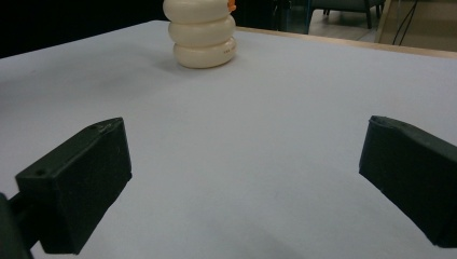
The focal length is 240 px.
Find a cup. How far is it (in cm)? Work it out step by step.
Position in the image: (203, 32)
Opposite edges: (169, 34), (233, 34)
Span in the image = 233 - 169 = 64 px
Actual span: about 9.4 cm
Distance = focal length * actual span / span in the image = 240 * 9.4 / 64 = 35.2 cm
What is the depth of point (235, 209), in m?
0.156
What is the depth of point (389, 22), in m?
1.272
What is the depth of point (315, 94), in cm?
27.0
